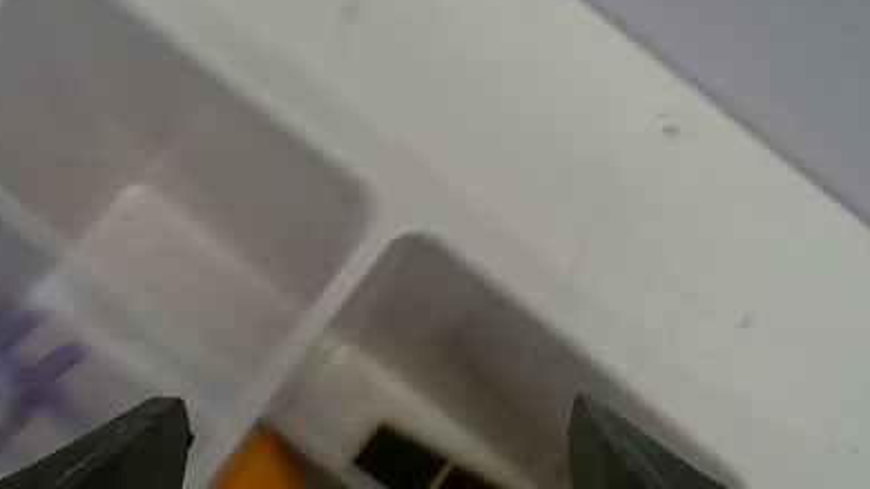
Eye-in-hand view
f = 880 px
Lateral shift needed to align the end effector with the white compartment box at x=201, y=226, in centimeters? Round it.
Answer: 7 cm left
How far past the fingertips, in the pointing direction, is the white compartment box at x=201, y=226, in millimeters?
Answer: 142 mm
